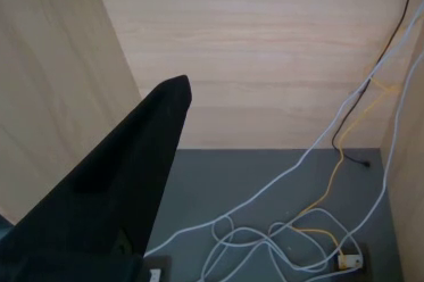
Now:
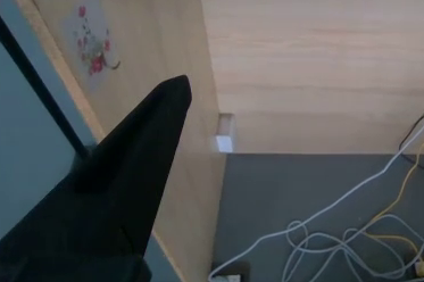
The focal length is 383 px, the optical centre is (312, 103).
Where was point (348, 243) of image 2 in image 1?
[272, 237]
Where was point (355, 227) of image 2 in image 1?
[281, 221]
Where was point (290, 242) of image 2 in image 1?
[214, 236]
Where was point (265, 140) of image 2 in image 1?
[197, 135]
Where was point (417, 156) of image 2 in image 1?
[354, 150]
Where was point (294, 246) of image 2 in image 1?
[218, 240]
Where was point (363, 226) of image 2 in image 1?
[290, 220]
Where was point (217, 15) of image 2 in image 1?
[118, 10]
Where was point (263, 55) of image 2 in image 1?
[173, 49]
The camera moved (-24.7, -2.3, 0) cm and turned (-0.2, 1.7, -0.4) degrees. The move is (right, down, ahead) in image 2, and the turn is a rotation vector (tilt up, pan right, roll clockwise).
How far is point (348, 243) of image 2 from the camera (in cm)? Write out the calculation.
Same point in image 1: (272, 237)
Lens distortion: small
Corrected for the turn = (272, 237) rotated by (0.2, -1.7, 0.4) degrees = (260, 236)
Disparity in x = 260 - 348 = -88 px
Pixels from centre = 260 - 312 = -52 px
Depth = (focal length * move right - pixels from centre * move ahead) / disparity = (383 * (-24.7) - (-52) * 0) / (-88) = (-9460.1 - 0) / (-88) = -9460.1 / (-88) = 107.5 cm
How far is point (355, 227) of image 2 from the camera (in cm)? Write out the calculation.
Same point in image 1: (281, 221)
Lens distortion: small
Corrected for the turn = (281, 221) rotated by (0.2, -1.7, 0.4) degrees = (269, 220)
Disparity in x = 269 - 355 = -86 px
Pixels from centre = 269 - 312 = -43 px
Depth = (focal length * move right - pixels from centre * move ahead) / disparity = (383 * (-24.7) - (-43) * 0) / (-86) = (-9460.1 - 0) / (-86) = -9460.1 / (-86) = 110.0 cm
